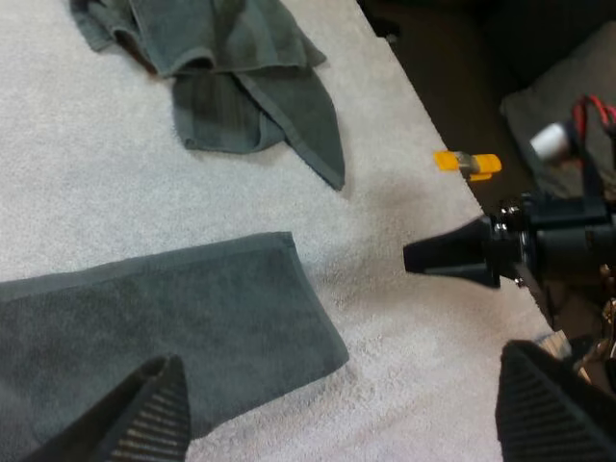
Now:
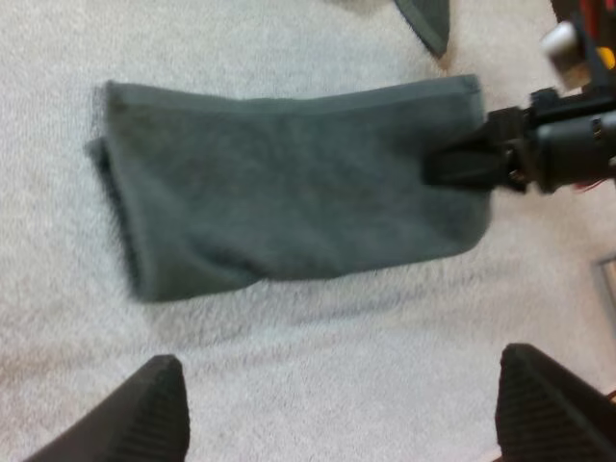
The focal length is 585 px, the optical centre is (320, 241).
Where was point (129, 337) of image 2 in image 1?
out of view
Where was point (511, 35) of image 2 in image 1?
[402, 159]
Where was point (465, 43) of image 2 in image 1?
[361, 173]
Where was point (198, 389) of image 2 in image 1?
out of view
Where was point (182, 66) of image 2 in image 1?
[99, 238]
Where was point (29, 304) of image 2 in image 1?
out of view
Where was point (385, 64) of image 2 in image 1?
[291, 203]
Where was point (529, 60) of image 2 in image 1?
[422, 177]
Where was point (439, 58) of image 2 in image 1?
[339, 189]
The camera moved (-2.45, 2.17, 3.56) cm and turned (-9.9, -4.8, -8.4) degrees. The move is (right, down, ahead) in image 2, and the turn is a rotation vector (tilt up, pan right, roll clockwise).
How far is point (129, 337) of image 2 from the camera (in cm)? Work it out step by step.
Match in image 1: out of view, so can't triangulate
Estimated depth ~ 35.8 cm
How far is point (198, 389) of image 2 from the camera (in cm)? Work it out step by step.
Match in image 1: out of view, so can't triangulate
Estimated depth ~ 37.1 cm
